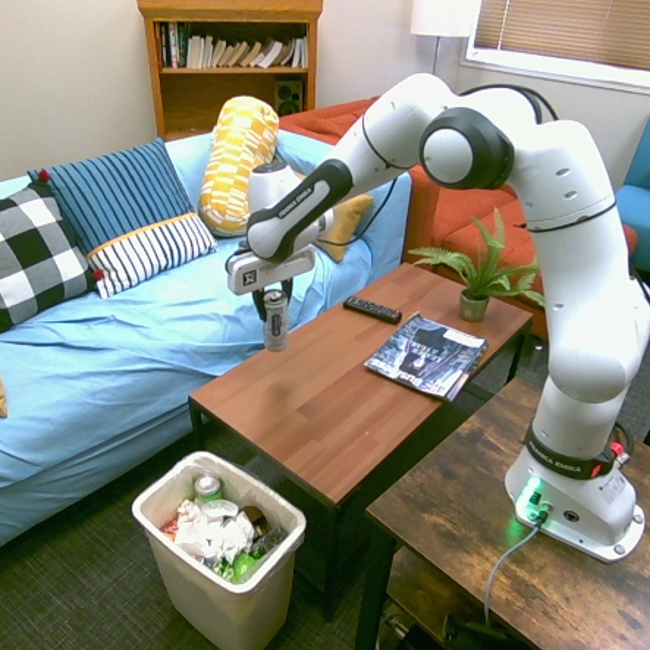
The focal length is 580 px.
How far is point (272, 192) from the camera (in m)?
1.087
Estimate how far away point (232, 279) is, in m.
1.180
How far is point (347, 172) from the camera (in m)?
0.893
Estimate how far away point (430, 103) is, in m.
0.800
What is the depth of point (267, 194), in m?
1.088
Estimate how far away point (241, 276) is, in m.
1.178
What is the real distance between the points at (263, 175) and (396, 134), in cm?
31.4
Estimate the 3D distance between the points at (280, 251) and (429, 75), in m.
0.366
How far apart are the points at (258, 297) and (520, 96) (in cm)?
64.9
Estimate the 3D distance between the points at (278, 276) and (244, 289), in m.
0.081
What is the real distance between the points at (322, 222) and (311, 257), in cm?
19.0
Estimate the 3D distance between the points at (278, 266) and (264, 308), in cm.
10.6
